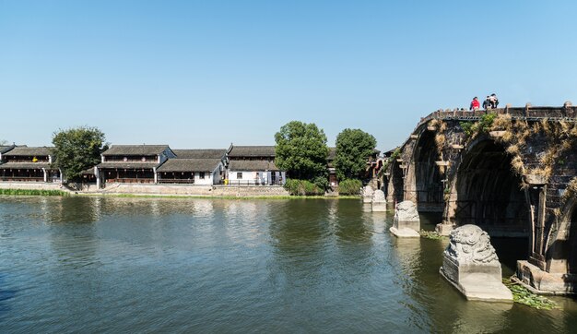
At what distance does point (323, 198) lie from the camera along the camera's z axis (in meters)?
65.0

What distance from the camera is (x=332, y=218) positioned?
1678 inches

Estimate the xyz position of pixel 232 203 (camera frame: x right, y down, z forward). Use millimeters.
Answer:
(-9109, 5947, 59281)

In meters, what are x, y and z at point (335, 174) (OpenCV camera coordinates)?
(9.70, 1.63, 75.62)

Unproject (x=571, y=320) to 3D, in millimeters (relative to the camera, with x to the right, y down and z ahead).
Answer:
(11758, 6366, 15055)

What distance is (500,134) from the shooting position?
69.8 ft

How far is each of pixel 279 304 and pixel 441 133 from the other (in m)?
22.4

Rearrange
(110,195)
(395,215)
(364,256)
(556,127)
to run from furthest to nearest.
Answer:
(110,195)
(395,215)
(364,256)
(556,127)

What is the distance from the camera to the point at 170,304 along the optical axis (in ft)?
56.1

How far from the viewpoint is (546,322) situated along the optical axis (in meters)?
15.0

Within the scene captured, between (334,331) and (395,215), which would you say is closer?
(334,331)

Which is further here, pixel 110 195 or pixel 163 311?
pixel 110 195

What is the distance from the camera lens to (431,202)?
1813 inches

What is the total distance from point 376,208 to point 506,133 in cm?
2743

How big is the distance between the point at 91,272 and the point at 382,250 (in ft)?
64.5

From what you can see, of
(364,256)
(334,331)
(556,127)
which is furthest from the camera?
(364,256)

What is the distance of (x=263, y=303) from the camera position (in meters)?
17.4

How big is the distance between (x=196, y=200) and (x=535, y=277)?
53644 mm

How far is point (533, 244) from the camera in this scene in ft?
60.4

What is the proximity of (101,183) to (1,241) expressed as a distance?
159 ft

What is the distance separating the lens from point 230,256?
1012 inches

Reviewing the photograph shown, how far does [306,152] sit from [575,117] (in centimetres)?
5086

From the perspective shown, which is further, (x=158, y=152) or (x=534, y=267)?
(x=158, y=152)
